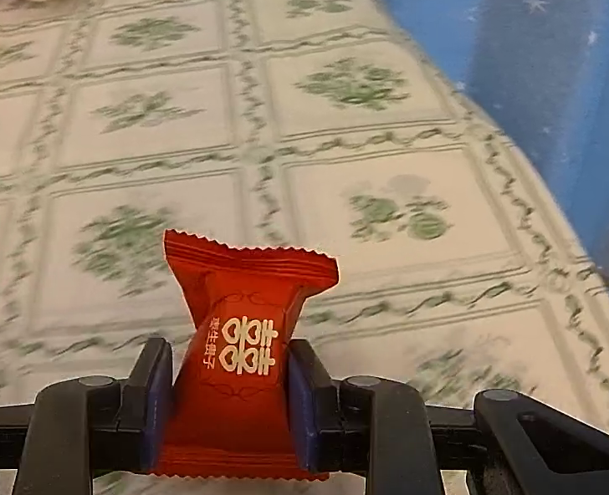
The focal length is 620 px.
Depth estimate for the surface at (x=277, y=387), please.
Maybe 121 mm.

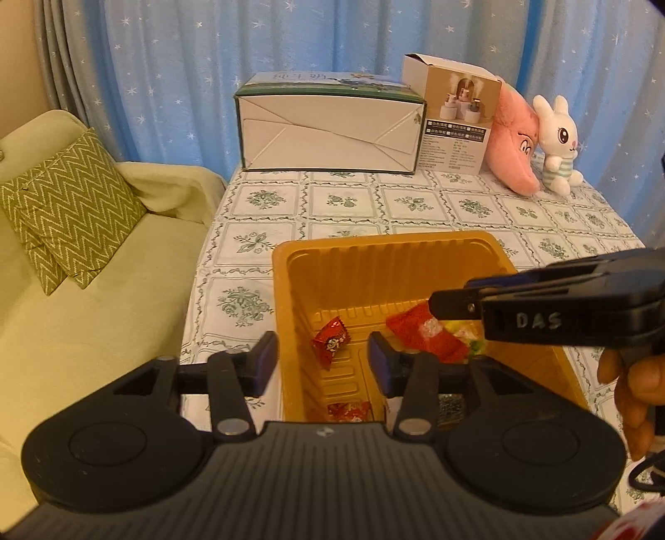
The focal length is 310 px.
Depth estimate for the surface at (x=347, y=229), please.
Maybe 349 mm.

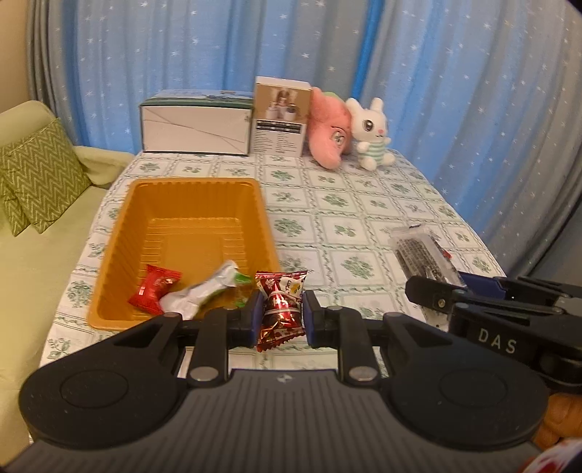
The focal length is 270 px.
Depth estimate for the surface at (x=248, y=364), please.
Maybe 259 mm.

